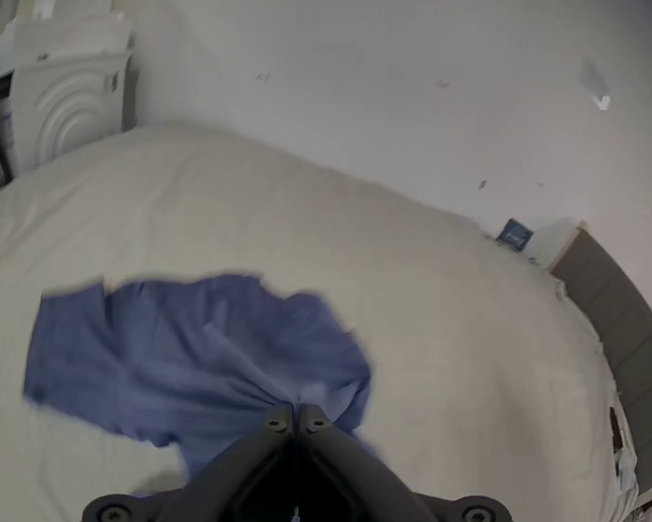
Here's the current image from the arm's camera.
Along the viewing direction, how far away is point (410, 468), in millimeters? Looks like 238 millimeters.
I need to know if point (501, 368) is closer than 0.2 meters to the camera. no
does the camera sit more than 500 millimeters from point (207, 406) no
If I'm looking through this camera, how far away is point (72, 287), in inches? I'd estimate 9.8 inches.
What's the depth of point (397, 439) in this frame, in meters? 0.264 meters or so.
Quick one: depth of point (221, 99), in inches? About 36.7 inches from the camera.
